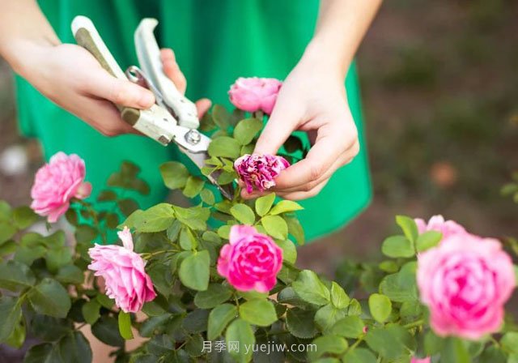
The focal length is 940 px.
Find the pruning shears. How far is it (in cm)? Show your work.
Position in the image: (166, 93)
Edge pixels: (80, 15), (231, 198)
Apparent size = √((231 - 80)² + (198 - 15)²) = 237 px
Real size ≈ 20.8 cm
Depth = focal length × real size / apparent size = 940 × 20.8 / 237 = 82.5 cm
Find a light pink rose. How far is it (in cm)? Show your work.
Position in the image: (465, 285)
Edge pixels: (465, 233), (465, 338)
Apparent size = 338 - 233 = 105 px
Real size ≈ 6.5 cm
Depth = focal length × real size / apparent size = 940 × 6.5 / 105 = 58.2 cm
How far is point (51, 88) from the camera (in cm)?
86.2
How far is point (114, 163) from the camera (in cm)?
108.2
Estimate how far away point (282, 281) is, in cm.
73.2
